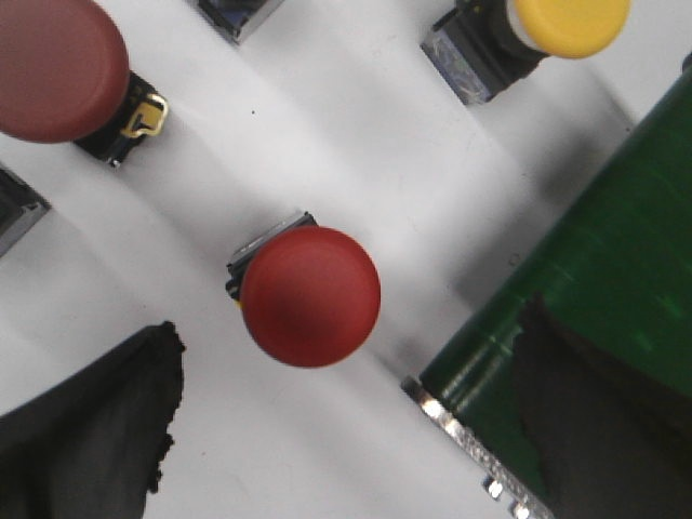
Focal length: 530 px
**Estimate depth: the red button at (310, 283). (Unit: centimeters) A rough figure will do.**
14

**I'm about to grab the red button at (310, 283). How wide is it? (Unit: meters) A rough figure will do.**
0.04

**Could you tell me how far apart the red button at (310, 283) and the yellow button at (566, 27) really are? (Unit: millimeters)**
105

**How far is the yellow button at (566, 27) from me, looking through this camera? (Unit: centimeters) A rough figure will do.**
16

